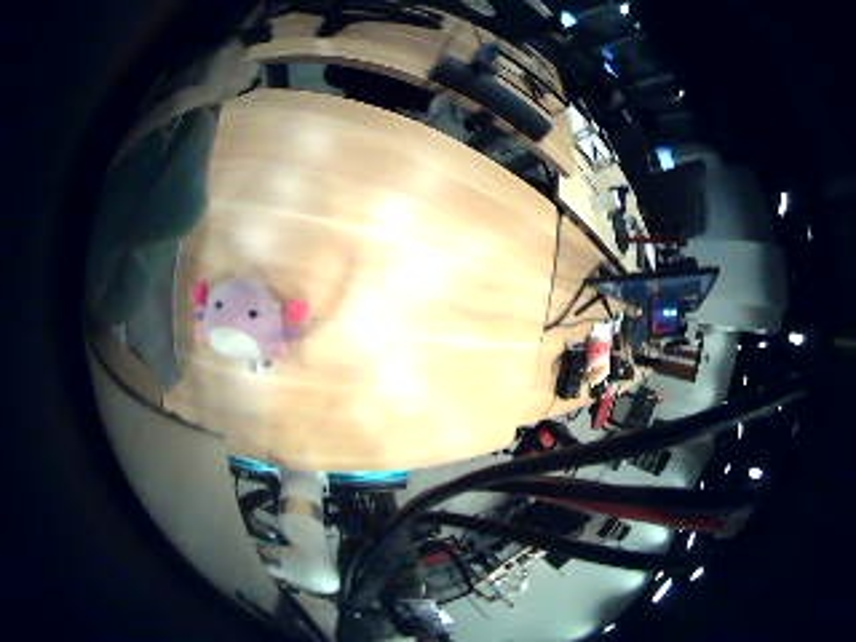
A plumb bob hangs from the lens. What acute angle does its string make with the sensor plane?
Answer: Approximately 67 degrees
